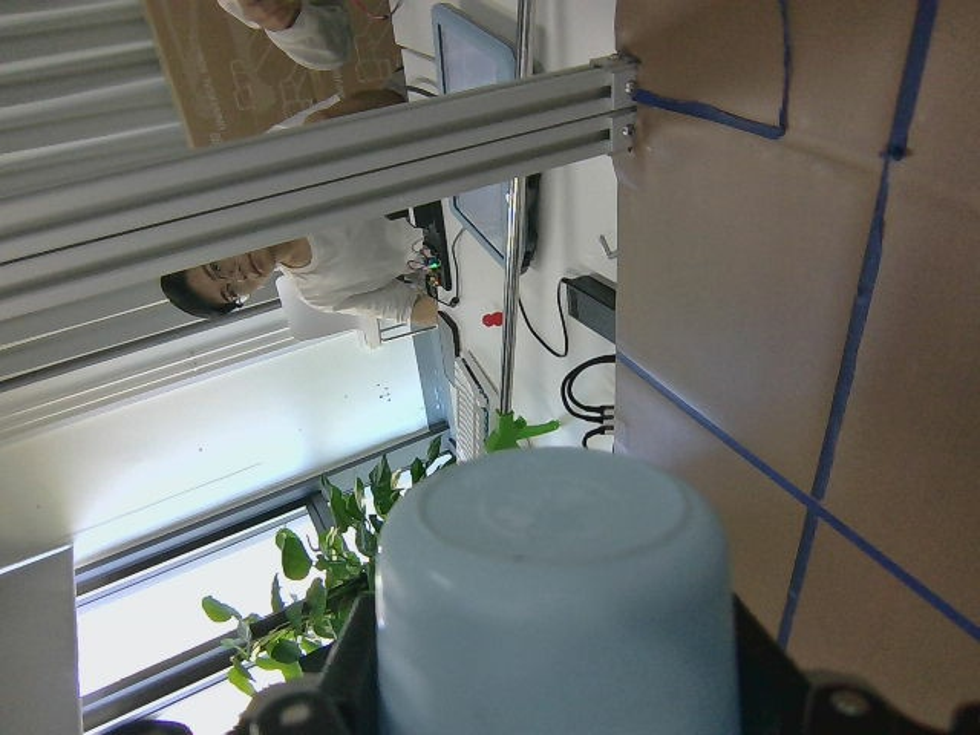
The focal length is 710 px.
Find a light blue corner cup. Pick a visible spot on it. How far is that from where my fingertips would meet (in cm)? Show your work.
Where the fingertips would meet: pixel (545, 623), depth ≈ 16.0 cm
Light blue corner cup: pixel (556, 590), depth ≈ 9.4 cm
Ahead = object depth − fingertip depth = 9.4 − 16.0 = -6.6 cm
Right of the fingertips ≈ -0.3 cm
Down from the fingertips ≈ -2.8 cm
Straight-line distance = √(ahead² + right² + down²) = √((-6.6)² + (-0.3)² + (-2.8)²) = 7.2 cm
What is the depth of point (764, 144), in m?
0.44
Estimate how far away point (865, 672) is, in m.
0.52
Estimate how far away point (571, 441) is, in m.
1.02
